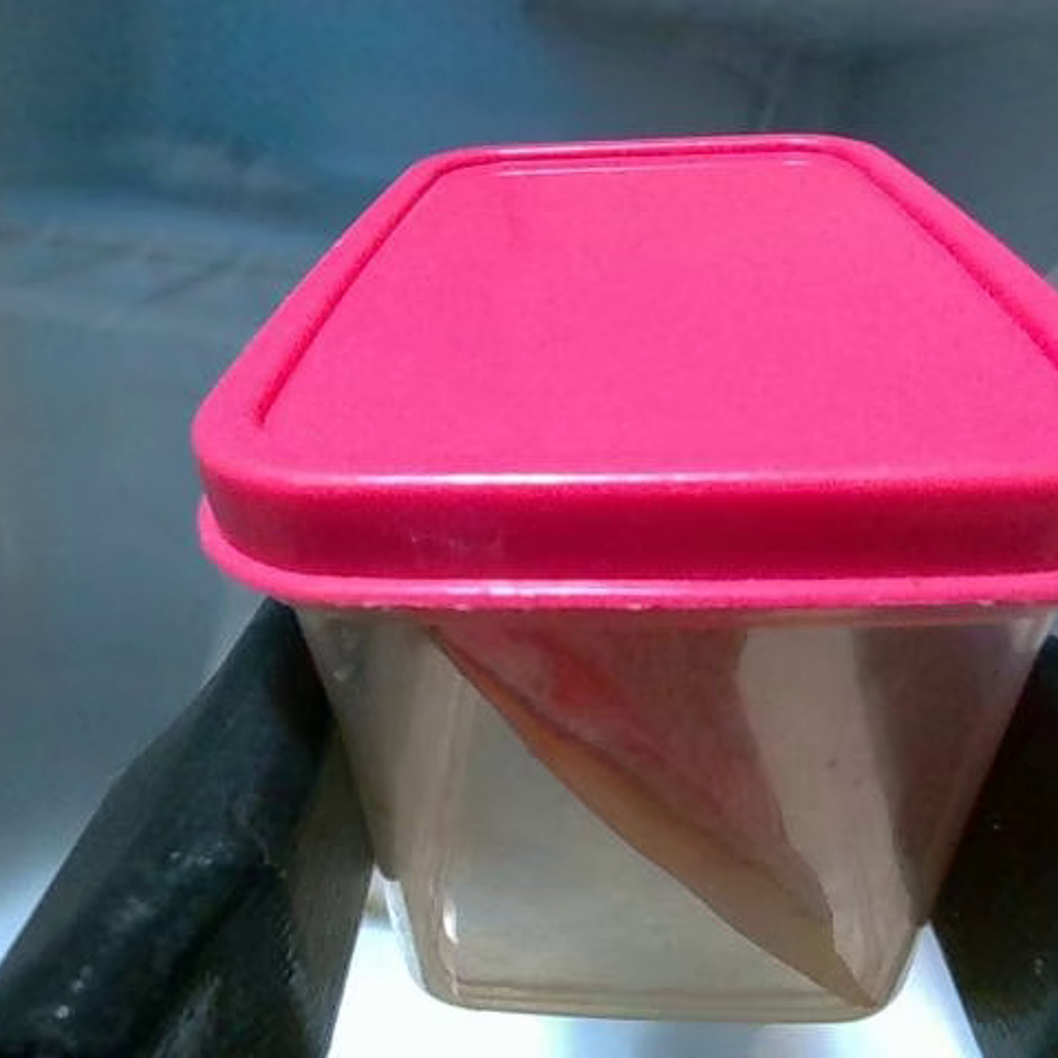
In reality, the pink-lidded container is 7 centimetres wide.
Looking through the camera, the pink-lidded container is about 5 centimetres away.
